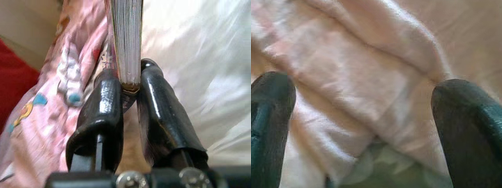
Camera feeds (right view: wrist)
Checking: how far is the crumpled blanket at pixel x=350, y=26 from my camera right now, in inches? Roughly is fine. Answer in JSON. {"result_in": 8}
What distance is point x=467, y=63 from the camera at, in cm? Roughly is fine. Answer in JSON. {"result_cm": 21}
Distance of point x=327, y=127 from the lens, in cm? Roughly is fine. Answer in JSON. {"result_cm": 20}
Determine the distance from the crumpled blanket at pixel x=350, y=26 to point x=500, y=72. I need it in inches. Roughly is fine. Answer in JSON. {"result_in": 4}
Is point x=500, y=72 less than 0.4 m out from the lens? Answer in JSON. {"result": true}
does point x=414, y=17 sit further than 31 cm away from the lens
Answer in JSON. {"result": false}
